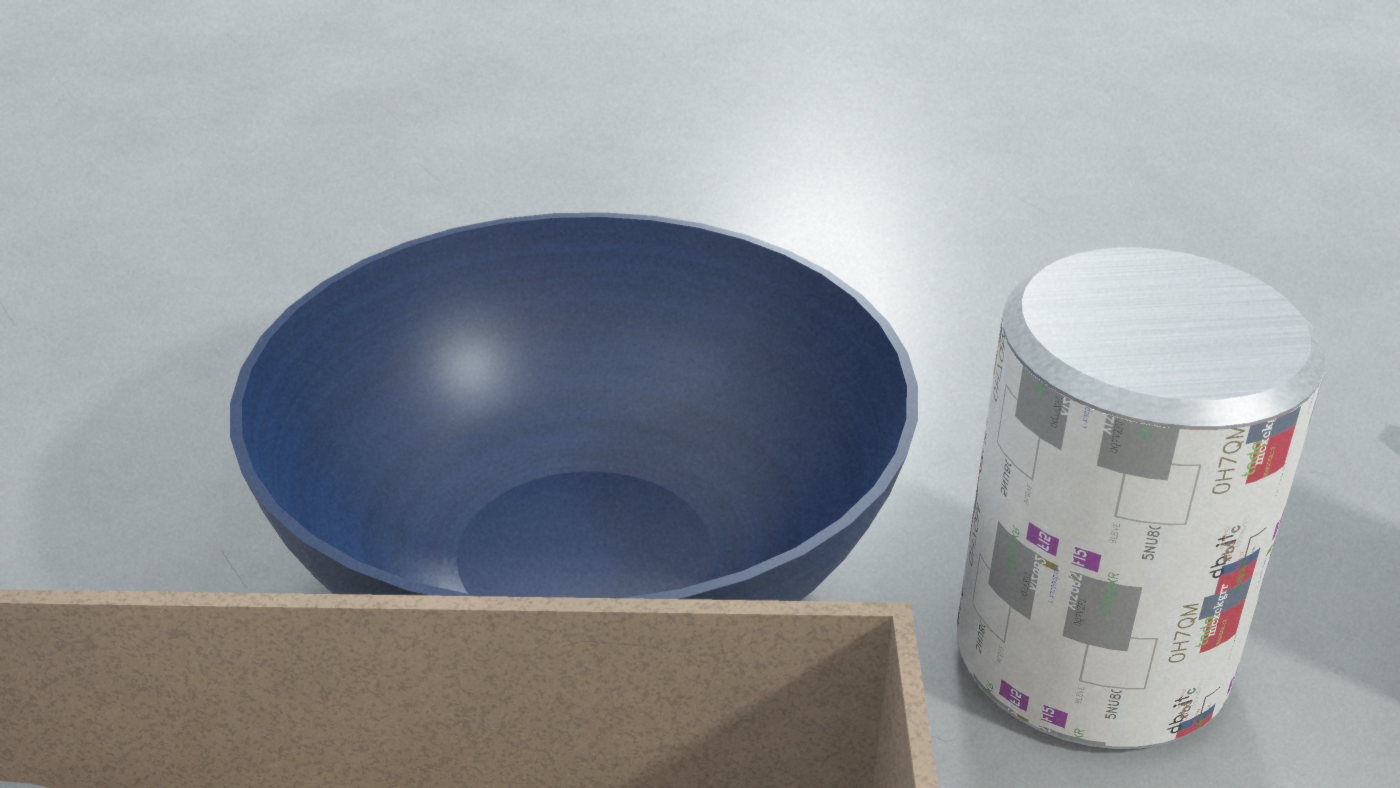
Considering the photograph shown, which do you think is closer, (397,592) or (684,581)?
(397,592)

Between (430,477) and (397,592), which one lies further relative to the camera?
(430,477)

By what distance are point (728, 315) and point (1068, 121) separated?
28.1 centimetres

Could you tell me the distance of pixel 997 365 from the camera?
1.250 ft

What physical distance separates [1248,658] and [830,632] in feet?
0.511

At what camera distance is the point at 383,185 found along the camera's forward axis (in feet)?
2.136

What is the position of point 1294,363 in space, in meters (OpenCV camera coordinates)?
(0.134, -0.007, 0.356)

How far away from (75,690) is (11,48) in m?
0.504

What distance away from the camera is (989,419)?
1.280 feet

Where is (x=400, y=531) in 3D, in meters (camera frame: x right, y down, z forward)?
(-0.087, 0.040, 0.459)

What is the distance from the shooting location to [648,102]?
0.719 metres

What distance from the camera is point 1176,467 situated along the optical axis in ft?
1.148

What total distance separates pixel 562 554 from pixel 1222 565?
185 mm

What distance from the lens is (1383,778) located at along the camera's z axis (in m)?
0.401

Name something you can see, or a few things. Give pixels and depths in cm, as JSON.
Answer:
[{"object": "bowl", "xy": [576, 415], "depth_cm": 50.3}]

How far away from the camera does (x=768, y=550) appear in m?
0.454

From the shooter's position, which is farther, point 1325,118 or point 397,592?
point 1325,118

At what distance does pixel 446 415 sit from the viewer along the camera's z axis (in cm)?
49.0
